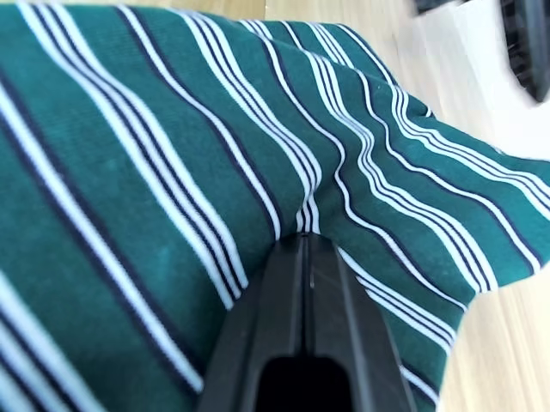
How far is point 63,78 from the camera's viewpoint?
75 millimetres

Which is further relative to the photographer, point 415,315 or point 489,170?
point 489,170

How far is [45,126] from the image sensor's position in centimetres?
7.1

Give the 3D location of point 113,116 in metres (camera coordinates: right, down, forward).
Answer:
(-0.049, -0.031, 0.076)

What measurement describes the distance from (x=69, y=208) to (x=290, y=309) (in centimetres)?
6.5

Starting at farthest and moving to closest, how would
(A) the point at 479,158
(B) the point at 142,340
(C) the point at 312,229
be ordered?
(A) the point at 479,158, (C) the point at 312,229, (B) the point at 142,340

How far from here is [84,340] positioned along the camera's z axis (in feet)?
0.216

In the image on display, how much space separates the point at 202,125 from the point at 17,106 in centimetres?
4.8

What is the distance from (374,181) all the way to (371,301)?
0.216 ft

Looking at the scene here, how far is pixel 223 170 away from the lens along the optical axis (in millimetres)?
82

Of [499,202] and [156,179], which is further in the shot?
[499,202]

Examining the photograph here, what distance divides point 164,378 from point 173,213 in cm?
4.6

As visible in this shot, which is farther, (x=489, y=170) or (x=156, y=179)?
(x=489, y=170)

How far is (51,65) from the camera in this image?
75 mm

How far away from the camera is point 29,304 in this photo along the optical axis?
0.061 metres

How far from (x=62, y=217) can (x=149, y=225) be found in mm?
21

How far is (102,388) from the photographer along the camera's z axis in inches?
2.57

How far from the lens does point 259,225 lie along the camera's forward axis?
8.3 centimetres

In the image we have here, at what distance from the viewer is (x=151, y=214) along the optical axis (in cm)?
7.7

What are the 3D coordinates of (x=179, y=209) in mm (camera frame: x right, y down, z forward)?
(-31, -3, 78)

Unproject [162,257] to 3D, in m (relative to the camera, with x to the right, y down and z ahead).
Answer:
(-0.034, 0.010, 0.075)

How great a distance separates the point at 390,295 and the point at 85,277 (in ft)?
0.303

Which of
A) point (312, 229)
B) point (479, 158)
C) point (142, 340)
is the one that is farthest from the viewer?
point (479, 158)
